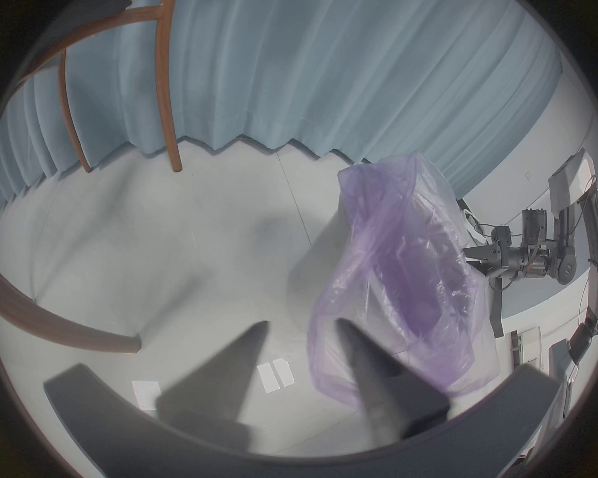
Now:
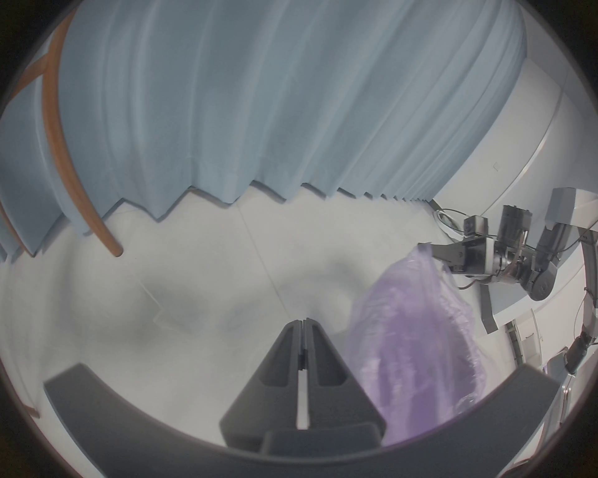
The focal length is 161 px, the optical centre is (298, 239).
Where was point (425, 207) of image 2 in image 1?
[452, 203]
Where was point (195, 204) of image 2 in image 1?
[242, 149]
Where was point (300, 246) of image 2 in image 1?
[325, 192]
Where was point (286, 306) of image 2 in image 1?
[307, 227]
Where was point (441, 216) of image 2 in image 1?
[467, 215]
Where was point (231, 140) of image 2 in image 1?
[282, 98]
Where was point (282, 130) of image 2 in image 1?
[320, 99]
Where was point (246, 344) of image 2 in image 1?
[269, 245]
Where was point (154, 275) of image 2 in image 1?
[206, 186]
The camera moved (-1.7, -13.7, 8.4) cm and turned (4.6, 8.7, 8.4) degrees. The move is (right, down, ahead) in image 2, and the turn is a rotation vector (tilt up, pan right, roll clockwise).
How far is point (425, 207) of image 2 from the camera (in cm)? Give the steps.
In image 1: (452, 203)
Lens distortion: too large to triangulate
Depth ≈ 146.1 cm
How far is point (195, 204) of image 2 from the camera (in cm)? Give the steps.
In image 1: (242, 149)
Lens distortion: too large to triangulate
Depth ≈ 38.5 cm
